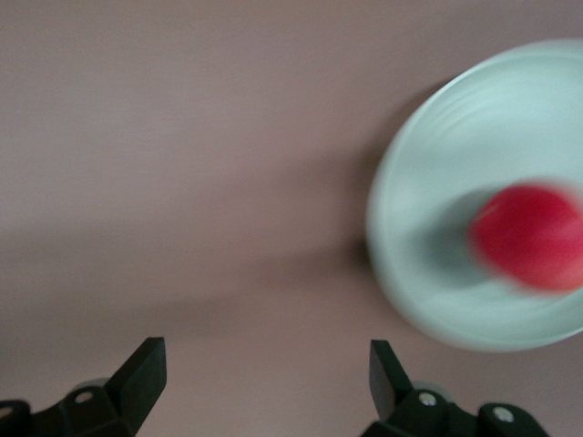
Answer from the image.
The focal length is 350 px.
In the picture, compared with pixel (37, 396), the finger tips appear higher.
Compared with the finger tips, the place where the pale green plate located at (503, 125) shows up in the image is higher.
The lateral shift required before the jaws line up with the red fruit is 14.3 centimetres to the right.
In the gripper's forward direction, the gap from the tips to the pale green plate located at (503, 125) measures 11.5 centimetres.
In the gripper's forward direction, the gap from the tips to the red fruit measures 3.8 centimetres.
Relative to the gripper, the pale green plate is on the right.
